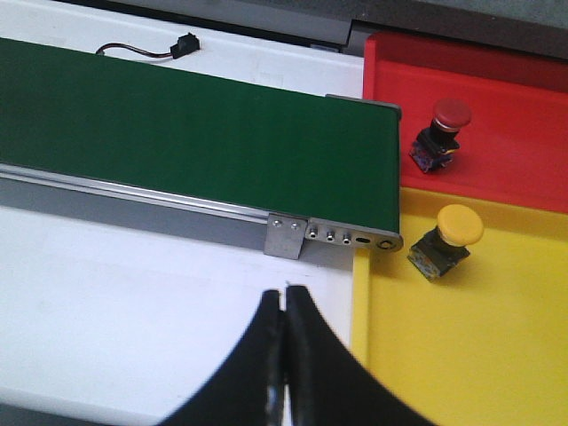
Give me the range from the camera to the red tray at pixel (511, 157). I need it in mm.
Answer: 513
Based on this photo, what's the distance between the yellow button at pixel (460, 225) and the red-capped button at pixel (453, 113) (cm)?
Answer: 13.2
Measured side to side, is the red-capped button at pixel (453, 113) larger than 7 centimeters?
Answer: nope
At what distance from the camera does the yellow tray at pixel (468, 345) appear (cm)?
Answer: 38.0
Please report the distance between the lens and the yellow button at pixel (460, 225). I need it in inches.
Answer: 14.2
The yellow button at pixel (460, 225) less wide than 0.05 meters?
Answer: yep
